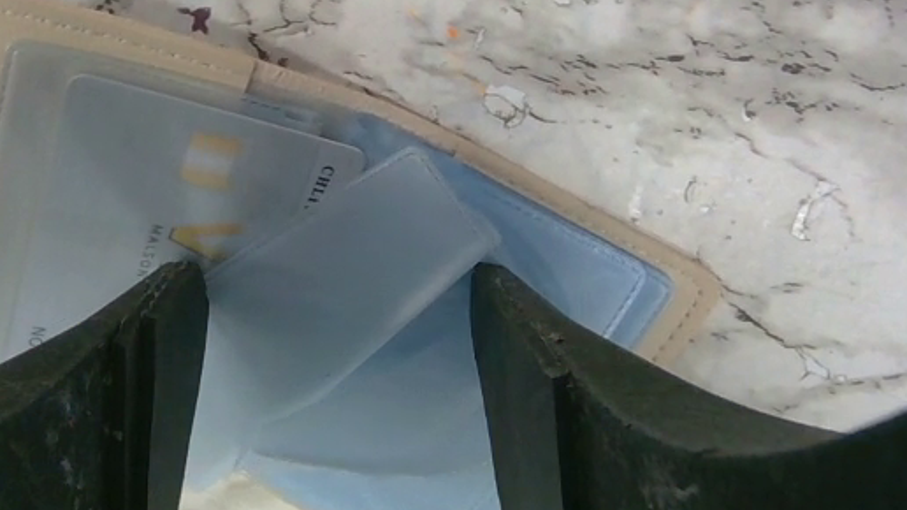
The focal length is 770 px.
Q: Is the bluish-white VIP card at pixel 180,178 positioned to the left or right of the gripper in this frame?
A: The answer is left.
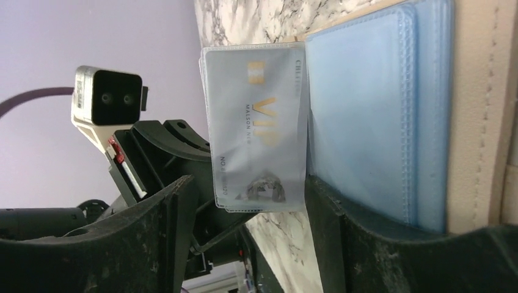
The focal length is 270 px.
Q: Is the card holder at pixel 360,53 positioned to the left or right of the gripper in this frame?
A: The answer is right.
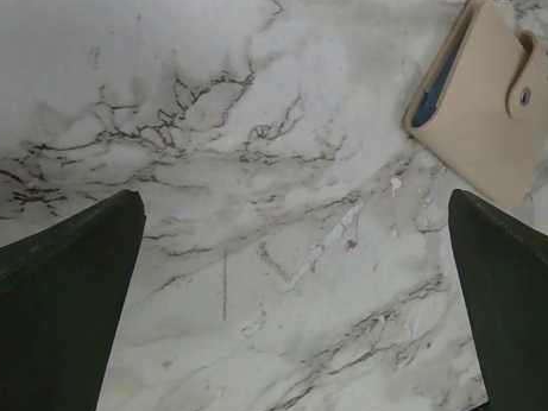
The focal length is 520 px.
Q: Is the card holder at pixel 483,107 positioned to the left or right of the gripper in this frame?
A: The answer is right.
